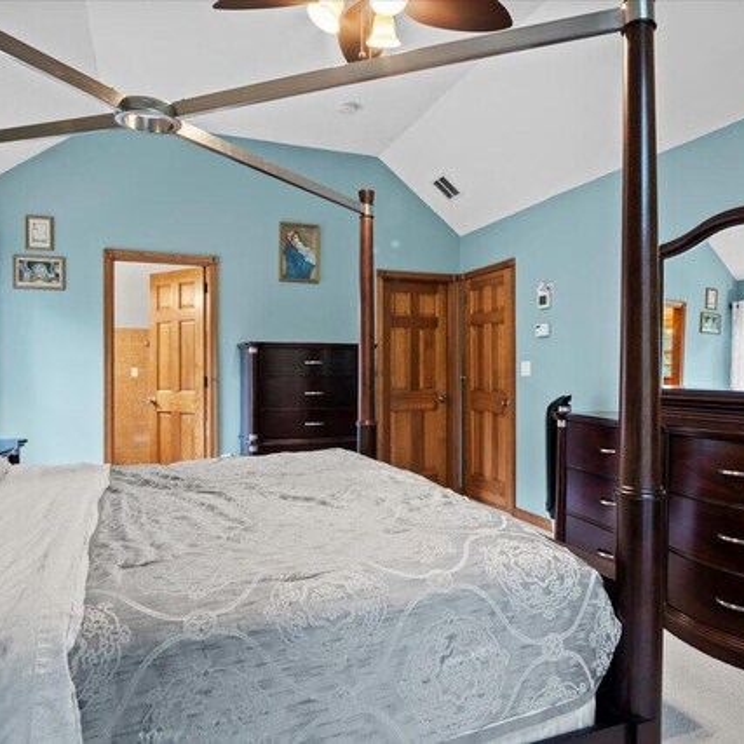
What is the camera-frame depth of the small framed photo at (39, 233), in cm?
446.9
